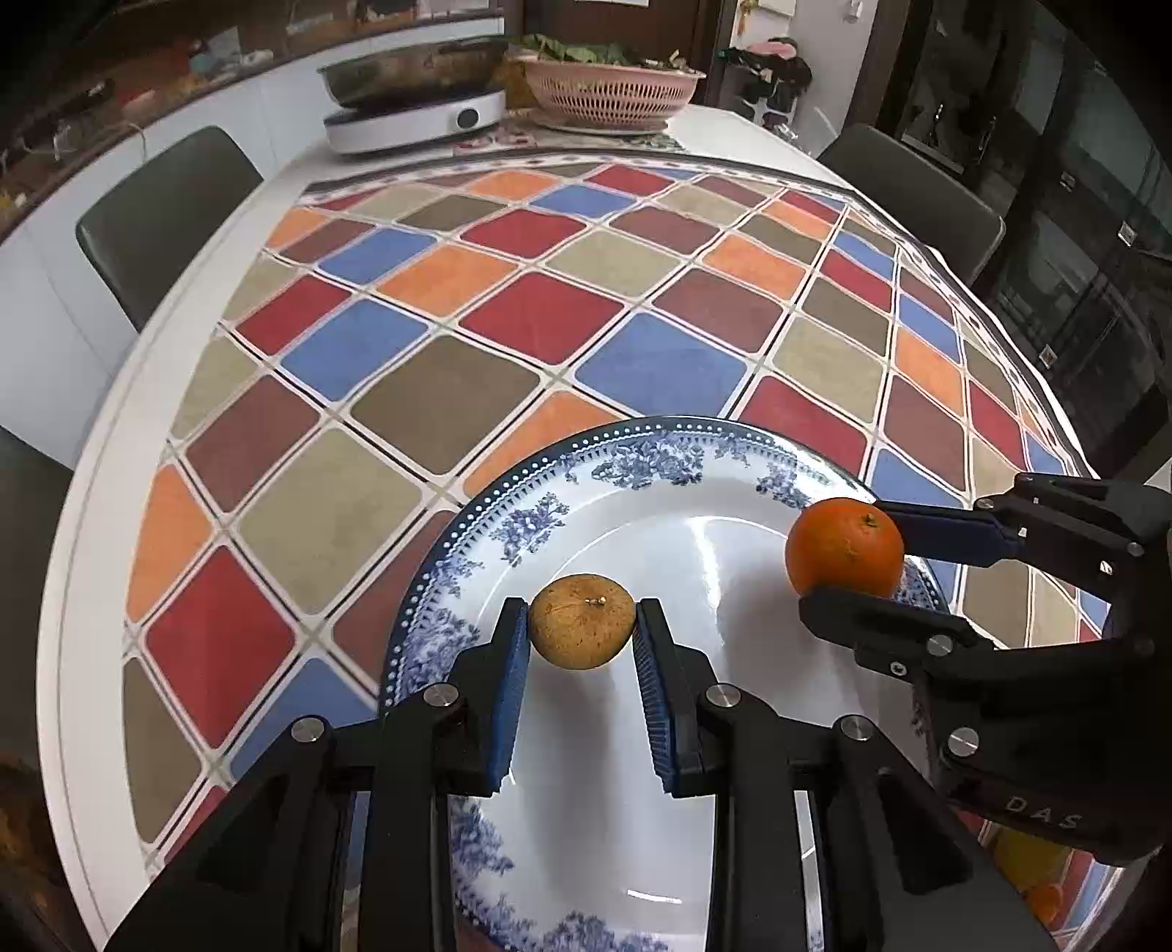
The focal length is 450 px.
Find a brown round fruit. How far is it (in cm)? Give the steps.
Pixel: (584, 616)
Endpoints: (529, 622), (633, 622)
Apparent span = 633 - 529 = 104 px
Actual span ~ 2.5 cm
Distance = focal length * actual span / apparent span = 450 * 2.5 / 104 = 10.8 cm
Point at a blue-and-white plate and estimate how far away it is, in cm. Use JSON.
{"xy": [584, 857], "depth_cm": 10.7}
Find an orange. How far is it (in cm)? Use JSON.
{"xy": [848, 543], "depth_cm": 11.7}
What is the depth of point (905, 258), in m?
0.35
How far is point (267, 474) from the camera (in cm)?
17.3
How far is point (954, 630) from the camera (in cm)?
7.7
